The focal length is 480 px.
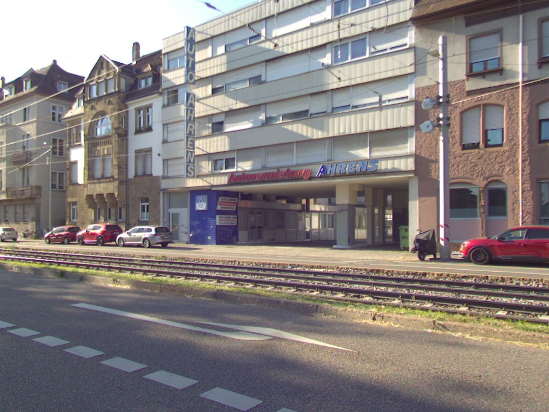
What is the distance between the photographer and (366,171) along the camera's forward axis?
27.6 meters

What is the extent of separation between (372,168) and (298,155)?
5055 mm

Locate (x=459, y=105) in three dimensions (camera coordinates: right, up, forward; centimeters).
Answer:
(896, 483, 2532)

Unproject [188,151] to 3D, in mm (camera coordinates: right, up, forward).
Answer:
(-6532, 3985, 35673)

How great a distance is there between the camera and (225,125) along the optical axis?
34.0m

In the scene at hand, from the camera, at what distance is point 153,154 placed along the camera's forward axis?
38.1 meters

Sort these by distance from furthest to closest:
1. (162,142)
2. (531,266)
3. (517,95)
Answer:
1. (162,142)
2. (517,95)
3. (531,266)

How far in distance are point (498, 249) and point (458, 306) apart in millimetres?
11227

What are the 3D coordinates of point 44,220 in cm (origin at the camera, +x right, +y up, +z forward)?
(-2506, -151, 4961)

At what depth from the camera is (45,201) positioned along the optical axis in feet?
163

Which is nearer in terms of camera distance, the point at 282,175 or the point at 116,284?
the point at 116,284

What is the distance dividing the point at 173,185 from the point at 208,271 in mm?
21780

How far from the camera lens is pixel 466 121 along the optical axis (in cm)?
2527

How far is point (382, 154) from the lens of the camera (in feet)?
90.3

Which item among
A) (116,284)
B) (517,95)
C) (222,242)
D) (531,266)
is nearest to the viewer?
(116,284)

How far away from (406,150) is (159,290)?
66.8 feet

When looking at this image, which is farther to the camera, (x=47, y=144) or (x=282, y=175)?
(x=47, y=144)

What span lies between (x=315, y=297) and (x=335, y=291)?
152 centimetres

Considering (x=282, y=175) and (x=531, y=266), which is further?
(x=282, y=175)

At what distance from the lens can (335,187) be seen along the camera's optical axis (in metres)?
32.1

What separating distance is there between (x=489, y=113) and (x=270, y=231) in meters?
19.4

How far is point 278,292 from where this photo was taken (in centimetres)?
1048

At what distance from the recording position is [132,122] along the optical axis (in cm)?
3965
